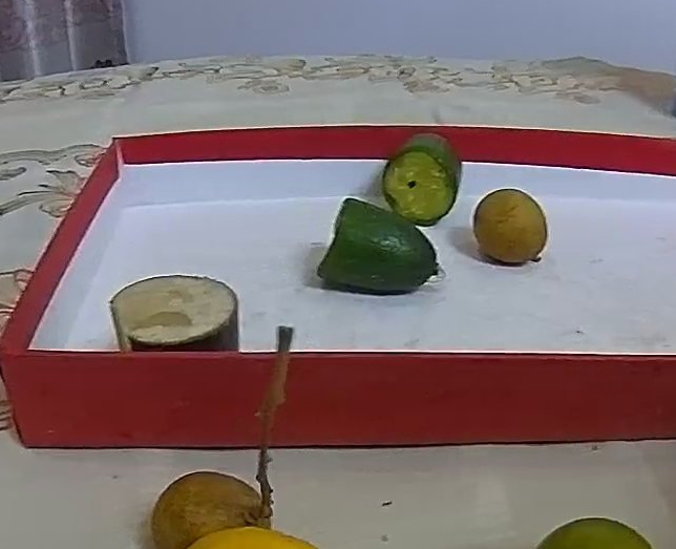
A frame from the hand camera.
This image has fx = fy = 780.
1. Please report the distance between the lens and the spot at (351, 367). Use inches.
Its depth is about 7.8in.
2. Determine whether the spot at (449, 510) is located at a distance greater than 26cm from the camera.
nope
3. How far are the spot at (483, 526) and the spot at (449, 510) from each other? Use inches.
Just about 0.4in.
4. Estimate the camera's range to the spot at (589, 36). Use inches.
47.4in from the camera.
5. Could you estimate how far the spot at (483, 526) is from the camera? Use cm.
Close to 19.2cm.
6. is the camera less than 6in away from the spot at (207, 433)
nope
